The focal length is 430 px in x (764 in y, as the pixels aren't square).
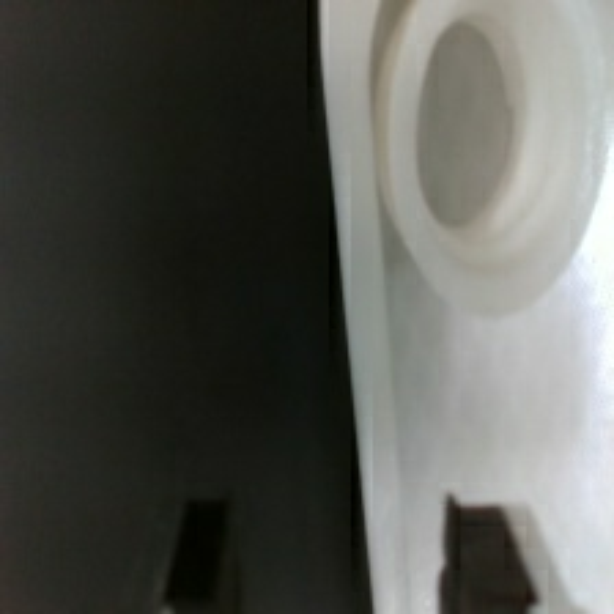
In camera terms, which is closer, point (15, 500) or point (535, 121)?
point (535, 121)

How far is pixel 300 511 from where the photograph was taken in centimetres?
11.8

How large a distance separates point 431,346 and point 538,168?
0.031m

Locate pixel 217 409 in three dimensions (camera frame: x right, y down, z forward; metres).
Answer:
(-0.025, 0.016, 0.115)

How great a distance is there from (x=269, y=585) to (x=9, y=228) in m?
0.083

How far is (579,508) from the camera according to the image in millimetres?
106

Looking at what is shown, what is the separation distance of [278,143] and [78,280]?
0.052 meters

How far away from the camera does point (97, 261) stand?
104 millimetres

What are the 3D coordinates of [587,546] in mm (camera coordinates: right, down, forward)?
(68, 34, 107)

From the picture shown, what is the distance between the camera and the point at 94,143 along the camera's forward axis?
0.100m

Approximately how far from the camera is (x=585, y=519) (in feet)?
0.350

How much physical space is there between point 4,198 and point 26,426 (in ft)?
0.106

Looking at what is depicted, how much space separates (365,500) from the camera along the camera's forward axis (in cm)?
11.6

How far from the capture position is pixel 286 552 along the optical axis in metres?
0.119

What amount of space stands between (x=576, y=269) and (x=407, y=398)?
4.2 cm

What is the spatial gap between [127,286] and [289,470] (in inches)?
1.92

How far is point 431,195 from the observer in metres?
0.098

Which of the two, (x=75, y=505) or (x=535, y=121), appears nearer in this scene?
(x=535, y=121)

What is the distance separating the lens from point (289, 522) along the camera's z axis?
11.8 centimetres

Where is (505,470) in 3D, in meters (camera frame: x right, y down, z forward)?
(0.047, 0.023, 0.106)
